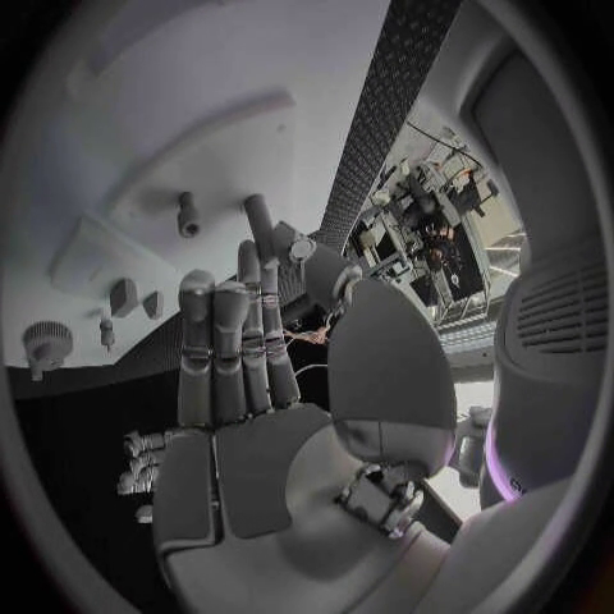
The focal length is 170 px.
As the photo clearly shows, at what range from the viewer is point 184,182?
0.070 m

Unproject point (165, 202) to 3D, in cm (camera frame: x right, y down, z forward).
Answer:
(-7.8, -4.6, 7.2)

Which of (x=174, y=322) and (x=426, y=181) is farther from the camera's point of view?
(x=426, y=181)

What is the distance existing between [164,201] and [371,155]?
0.182m

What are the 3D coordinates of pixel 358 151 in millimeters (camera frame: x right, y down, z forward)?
(51, -115, 131)

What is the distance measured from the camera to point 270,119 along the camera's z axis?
70 millimetres

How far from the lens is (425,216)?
71.46 inches

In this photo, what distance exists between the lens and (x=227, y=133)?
64 millimetres

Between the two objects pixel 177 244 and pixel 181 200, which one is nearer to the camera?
pixel 181 200

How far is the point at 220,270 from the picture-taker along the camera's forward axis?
0.179 meters

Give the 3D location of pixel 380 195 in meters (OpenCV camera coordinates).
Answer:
(0.938, -1.075, 1.818)

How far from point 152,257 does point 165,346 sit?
0.805 feet

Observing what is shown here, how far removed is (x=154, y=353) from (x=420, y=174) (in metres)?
2.810

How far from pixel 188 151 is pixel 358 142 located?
13.2cm

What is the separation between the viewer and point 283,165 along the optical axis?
0.105 m

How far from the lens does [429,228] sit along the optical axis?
191.5 centimetres

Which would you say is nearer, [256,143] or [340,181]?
[256,143]

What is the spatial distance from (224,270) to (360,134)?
0.177 m

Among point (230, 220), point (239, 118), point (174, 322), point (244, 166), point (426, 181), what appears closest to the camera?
point (239, 118)

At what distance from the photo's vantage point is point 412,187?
1.695 metres

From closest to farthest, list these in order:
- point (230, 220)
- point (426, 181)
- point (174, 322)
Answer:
1. point (230, 220)
2. point (174, 322)
3. point (426, 181)

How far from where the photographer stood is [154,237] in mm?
85

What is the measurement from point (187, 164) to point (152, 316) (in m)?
0.115
